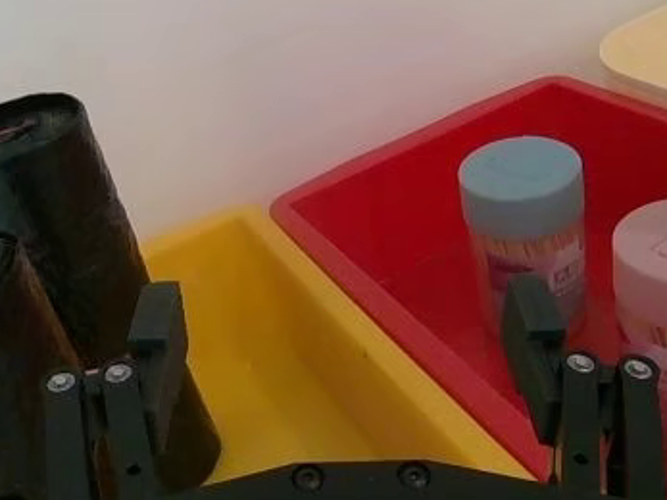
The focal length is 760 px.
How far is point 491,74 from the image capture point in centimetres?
46.2

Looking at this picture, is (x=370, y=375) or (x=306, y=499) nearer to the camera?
(x=306, y=499)

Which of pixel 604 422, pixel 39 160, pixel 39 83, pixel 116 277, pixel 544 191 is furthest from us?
pixel 39 83

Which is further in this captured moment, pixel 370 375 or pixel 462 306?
pixel 462 306

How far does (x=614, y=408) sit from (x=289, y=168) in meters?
0.31

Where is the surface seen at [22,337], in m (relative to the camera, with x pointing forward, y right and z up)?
(0.176, -0.072, -0.020)

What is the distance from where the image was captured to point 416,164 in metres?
0.42

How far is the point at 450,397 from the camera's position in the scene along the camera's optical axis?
0.830ft

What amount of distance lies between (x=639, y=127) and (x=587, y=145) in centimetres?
4.1

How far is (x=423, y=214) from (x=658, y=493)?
1.019ft

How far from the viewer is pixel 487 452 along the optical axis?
22.7cm

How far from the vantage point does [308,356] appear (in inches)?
14.29

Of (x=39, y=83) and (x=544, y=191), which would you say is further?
(x=39, y=83)

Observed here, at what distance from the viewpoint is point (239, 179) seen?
1.394ft

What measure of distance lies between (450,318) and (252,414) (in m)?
0.11

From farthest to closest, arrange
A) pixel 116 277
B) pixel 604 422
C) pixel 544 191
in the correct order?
pixel 544 191 → pixel 116 277 → pixel 604 422

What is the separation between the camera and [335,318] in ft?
0.97

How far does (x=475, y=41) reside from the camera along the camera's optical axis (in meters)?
0.45

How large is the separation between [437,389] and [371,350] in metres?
0.03

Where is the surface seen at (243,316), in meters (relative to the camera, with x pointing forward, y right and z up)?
(0.404, -0.048, -0.035)

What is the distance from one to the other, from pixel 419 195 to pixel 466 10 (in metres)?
0.11

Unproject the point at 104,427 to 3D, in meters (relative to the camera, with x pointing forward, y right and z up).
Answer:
(0.143, -0.043, -0.033)

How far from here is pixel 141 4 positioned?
354 mm
